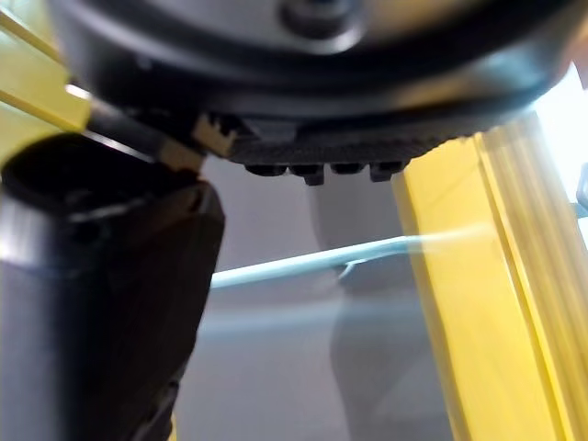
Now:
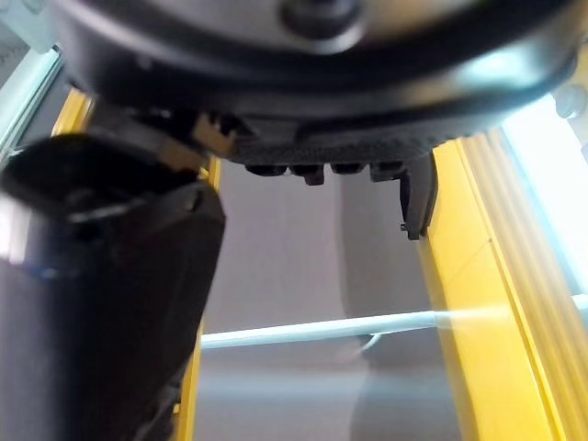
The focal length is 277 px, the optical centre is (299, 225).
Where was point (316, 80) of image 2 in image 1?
on the gripper
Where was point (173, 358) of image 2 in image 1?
on the gripper
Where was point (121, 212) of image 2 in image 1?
on the gripper
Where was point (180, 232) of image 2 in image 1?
on the gripper
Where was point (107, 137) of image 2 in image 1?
on the gripper
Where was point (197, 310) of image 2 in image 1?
on the gripper
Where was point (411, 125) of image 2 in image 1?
on the gripper
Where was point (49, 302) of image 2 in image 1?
on the gripper
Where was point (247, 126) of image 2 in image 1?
on the gripper
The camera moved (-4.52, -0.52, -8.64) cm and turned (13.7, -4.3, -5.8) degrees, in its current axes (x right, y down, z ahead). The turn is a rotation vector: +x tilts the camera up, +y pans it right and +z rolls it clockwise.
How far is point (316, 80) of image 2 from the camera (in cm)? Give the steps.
Same point in image 1: it moves with the camera, so can't triangulate
Depth by eye ~ 4.9 cm
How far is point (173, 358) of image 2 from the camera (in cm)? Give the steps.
Same point in image 1: it moves with the camera, so can't triangulate
Depth by eye ~ 6.8 cm
